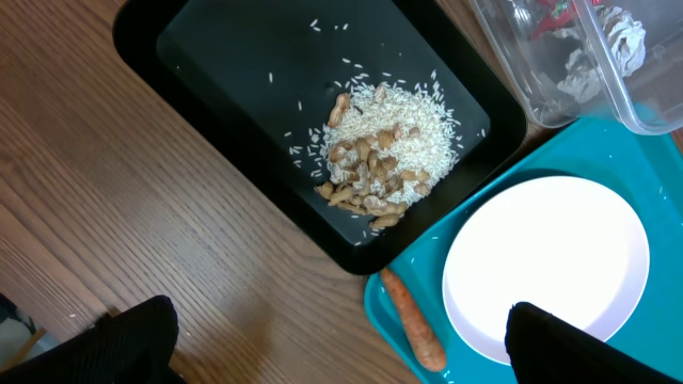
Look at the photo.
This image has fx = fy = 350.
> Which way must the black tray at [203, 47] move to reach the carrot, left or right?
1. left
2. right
2.
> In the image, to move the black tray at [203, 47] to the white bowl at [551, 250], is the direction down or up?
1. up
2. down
2.
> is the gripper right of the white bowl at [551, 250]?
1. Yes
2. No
2.
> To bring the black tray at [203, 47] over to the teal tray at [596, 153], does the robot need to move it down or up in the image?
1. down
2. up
1.
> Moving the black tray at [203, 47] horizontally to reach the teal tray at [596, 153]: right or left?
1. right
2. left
1.
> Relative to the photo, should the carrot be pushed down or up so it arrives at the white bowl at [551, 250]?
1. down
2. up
2.
